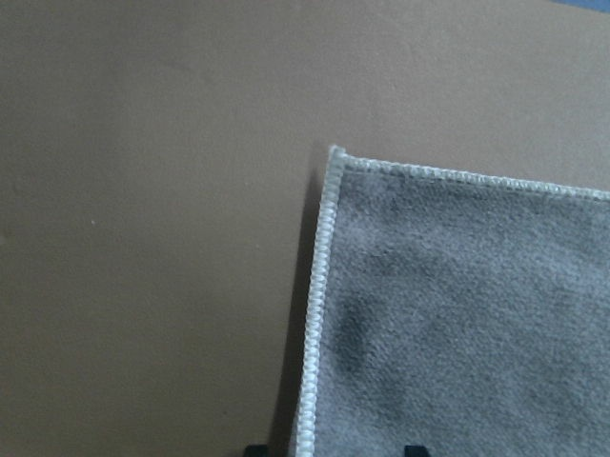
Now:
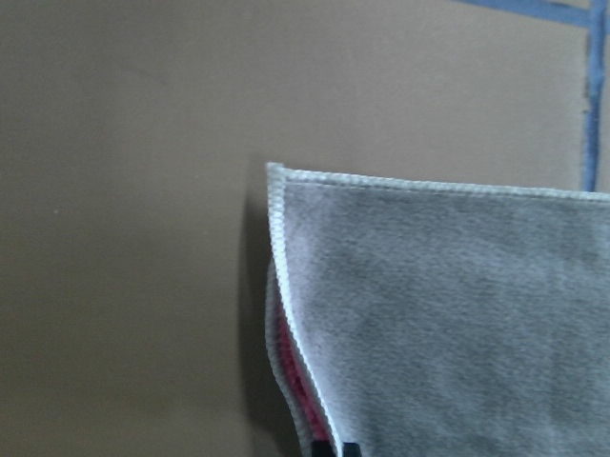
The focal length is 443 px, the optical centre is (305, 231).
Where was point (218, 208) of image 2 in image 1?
[271, 218]
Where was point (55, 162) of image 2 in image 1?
[92, 167]
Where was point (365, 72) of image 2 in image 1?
[425, 69]
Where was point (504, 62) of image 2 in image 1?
[571, 58]
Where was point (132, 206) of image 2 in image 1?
[176, 215]
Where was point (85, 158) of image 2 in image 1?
[124, 163]
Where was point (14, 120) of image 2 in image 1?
[46, 121]
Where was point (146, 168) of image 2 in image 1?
[191, 174]
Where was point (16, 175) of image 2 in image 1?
[49, 182]
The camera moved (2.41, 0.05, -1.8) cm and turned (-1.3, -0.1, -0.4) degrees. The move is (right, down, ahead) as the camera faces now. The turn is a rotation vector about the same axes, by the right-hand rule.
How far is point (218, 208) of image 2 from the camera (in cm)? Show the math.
In image 1: (271, 218)
Lens distortion: small
With the camera's turn undone = (271, 218) rotated by (1.3, 0.1, 0.4) degrees = (272, 208)
Shift in x = 272 - 218 = 54 px
Pixels from centre = 272 - 305 = -33 px
Depth = (focal length · move right - pixels from centre · move ahead) / shift = (443 · 2.41 - (-33) · (-1.8)) / 54 = (1067.63 - 59.4) / 54 = 1008.23 / 54 = 18.7 cm
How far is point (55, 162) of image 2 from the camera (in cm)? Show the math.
In image 1: (92, 167)
Lens distortion: small
With the camera's turn undone = (92, 167) rotated by (1.3, 0.1, 0.4) degrees = (93, 155)
Shift in x = 93 - 55 = 38 px
Pixels from centre = 93 - 305 = -212 px
Depth = (focal length · move right - pixels from centre · move ahead) / shift = (443 · 2.41 - (-212) · (-1.8)) / 38 = (1067.63 - 381.6) / 38 = 686.03 / 38 = 18.1 cm
